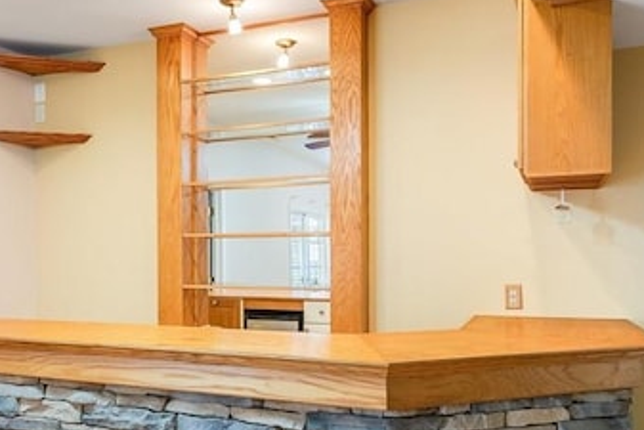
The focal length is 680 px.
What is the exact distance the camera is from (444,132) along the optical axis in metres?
3.50

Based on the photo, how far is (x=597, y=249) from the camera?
3.29 metres

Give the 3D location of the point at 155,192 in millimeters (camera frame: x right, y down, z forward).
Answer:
(-990, -136, 3929)

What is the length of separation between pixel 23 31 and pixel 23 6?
41 cm

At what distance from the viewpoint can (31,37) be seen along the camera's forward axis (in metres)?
3.90

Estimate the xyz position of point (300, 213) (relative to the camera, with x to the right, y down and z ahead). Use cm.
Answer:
(-22, -1, 658)

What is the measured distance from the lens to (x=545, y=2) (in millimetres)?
2824

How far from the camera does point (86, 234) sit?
409 centimetres

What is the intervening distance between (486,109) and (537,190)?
47cm

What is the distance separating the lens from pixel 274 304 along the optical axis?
4.74m

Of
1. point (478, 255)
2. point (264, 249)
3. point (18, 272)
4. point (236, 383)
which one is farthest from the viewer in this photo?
point (264, 249)

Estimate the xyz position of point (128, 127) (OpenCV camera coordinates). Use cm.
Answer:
(-118, -54, 403)

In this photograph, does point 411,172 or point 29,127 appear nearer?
point 411,172

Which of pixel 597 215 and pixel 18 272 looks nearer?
pixel 597 215

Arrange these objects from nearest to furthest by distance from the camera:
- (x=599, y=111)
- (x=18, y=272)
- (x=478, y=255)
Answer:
(x=599, y=111) < (x=478, y=255) < (x=18, y=272)

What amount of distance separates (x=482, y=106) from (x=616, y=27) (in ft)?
2.08

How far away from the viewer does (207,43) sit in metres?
4.05

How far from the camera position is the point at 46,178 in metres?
4.19

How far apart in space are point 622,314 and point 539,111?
1.08 meters

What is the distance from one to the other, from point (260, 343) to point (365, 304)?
144 cm

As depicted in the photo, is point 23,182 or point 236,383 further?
point 23,182

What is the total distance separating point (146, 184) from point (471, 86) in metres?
1.88

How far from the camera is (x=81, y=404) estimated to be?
7.25 ft
